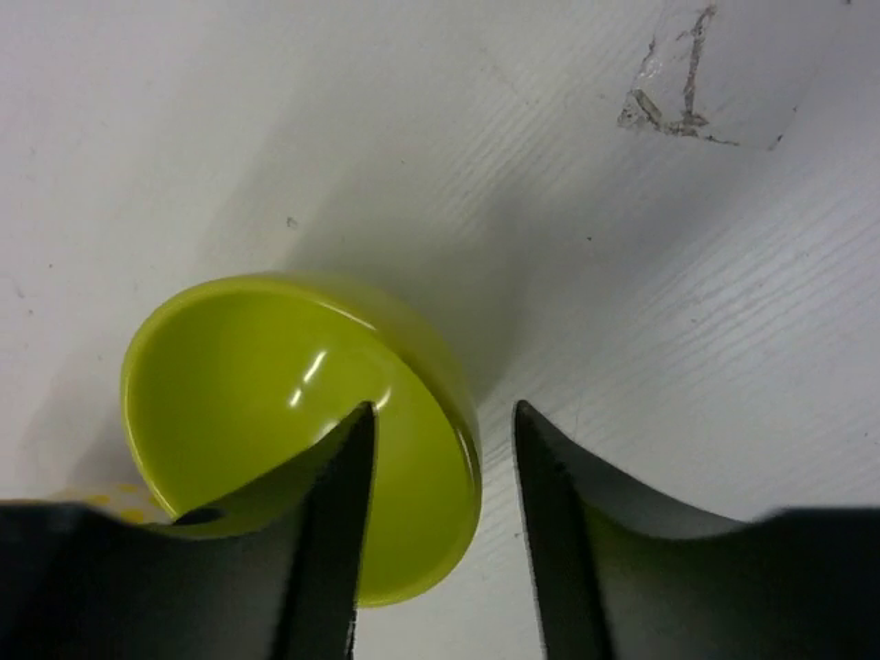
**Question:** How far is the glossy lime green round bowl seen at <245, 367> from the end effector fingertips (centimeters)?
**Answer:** 7.5

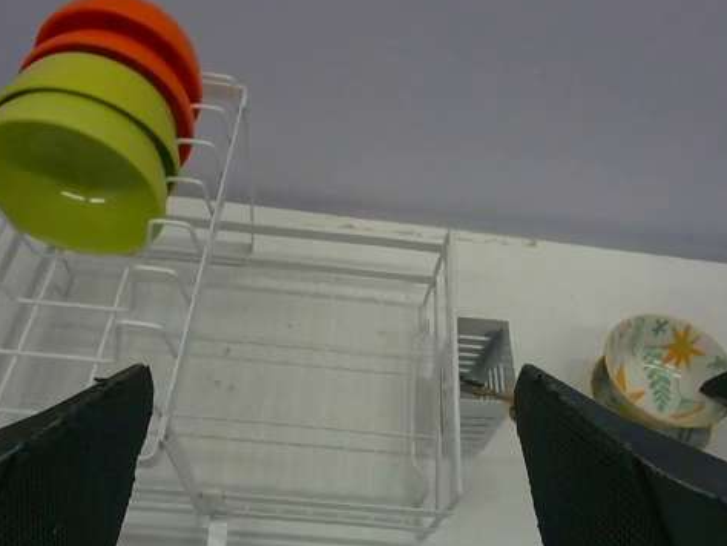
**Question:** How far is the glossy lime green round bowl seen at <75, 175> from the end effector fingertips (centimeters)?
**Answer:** 29.5

